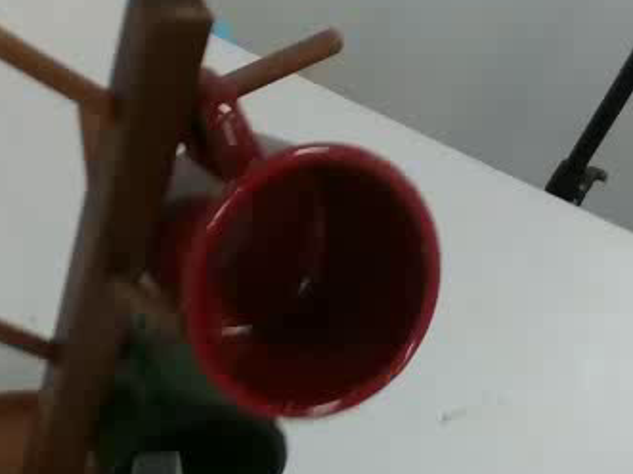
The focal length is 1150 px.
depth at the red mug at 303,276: 46.7 cm
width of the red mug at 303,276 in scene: 10.1 cm
